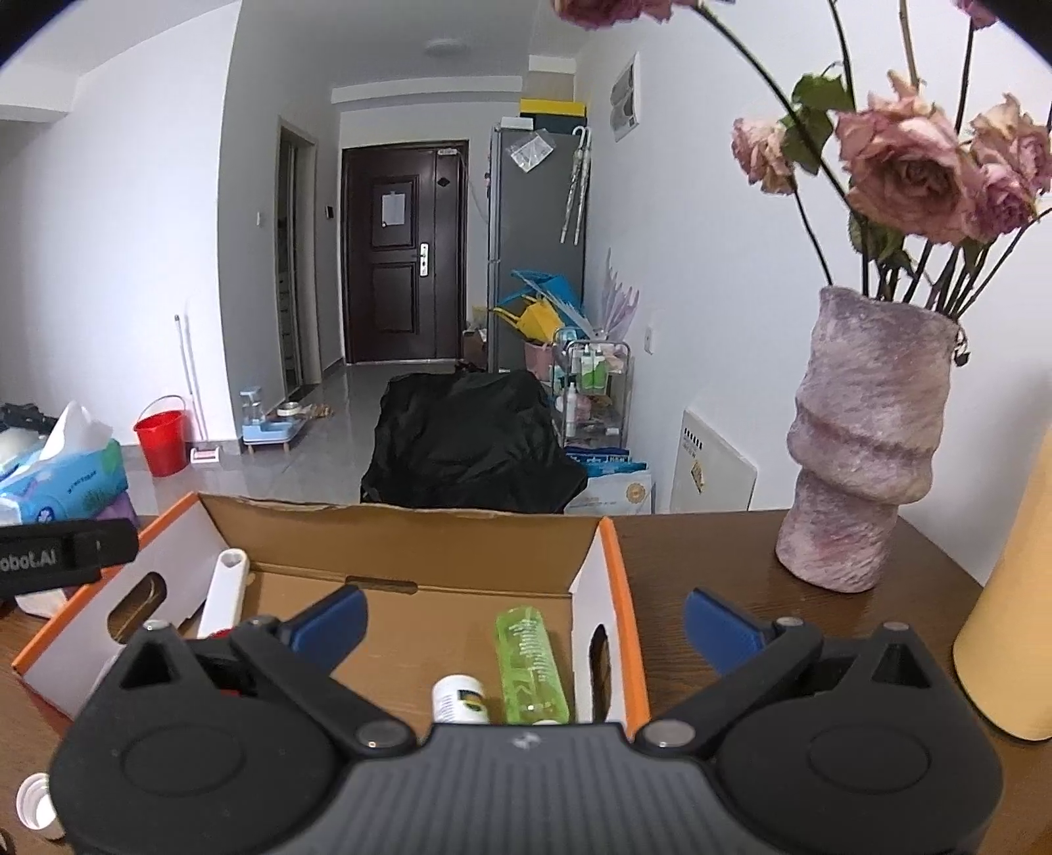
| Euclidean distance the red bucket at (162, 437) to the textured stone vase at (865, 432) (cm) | 291.6 |
